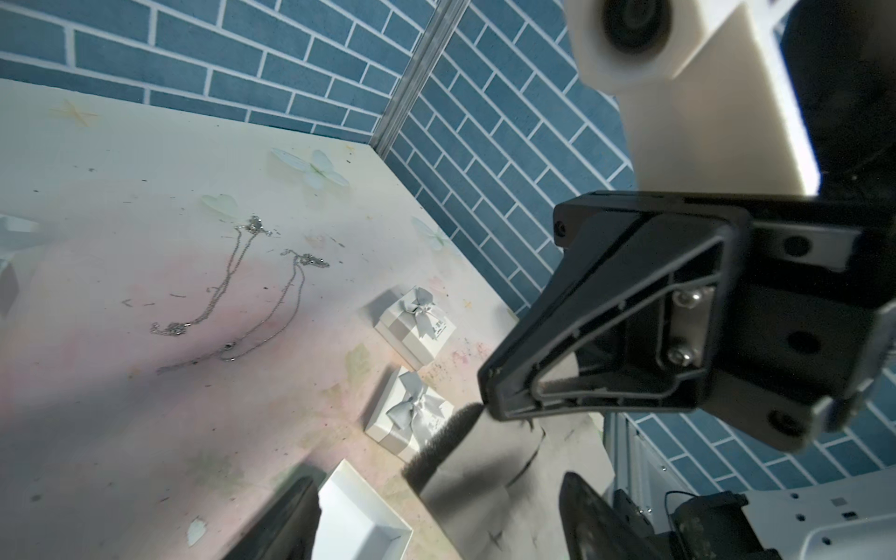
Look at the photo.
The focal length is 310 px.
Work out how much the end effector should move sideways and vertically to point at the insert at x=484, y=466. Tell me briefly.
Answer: Needs 1.4 cm right and 0.1 cm up to point at the insert at x=484, y=466.
